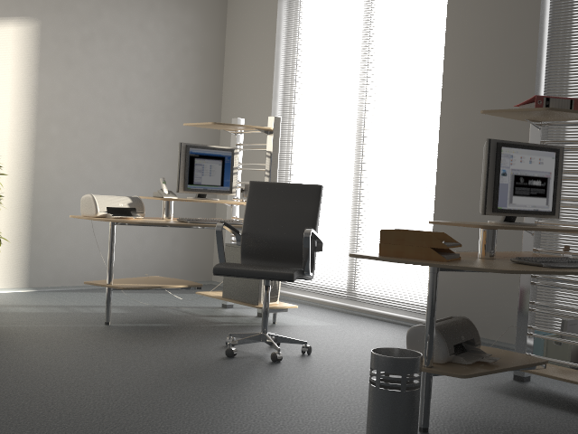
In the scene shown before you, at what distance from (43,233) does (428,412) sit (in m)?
4.56

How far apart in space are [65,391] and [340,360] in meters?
1.72

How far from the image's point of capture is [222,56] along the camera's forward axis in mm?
8124

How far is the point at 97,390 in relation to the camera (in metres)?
3.80

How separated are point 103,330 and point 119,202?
941 millimetres

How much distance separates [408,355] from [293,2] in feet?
16.4

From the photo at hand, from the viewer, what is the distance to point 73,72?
7081mm

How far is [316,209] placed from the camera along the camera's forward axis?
16.5 feet

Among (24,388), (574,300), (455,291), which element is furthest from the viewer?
(455,291)

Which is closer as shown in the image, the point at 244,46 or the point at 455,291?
the point at 455,291

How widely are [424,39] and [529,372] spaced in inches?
121

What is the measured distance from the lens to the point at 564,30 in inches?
211

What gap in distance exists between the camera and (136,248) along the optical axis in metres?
7.61

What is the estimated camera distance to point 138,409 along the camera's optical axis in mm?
3523

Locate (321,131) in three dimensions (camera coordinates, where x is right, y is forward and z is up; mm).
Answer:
(301, 7301, 778)

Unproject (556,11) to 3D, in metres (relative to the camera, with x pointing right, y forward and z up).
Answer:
(1.81, 5.41, 1.39)

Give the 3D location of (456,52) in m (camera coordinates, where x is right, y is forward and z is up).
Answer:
(1.25, 5.95, 1.22)

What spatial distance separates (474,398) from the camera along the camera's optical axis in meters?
4.06

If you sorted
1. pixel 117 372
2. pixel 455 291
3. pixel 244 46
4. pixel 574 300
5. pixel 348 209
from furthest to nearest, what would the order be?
1. pixel 244 46
2. pixel 348 209
3. pixel 455 291
4. pixel 574 300
5. pixel 117 372

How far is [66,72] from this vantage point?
7039mm

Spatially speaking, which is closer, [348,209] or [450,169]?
[450,169]

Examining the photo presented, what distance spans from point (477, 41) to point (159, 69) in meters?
3.19

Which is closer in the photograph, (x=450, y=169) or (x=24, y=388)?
(x=24, y=388)
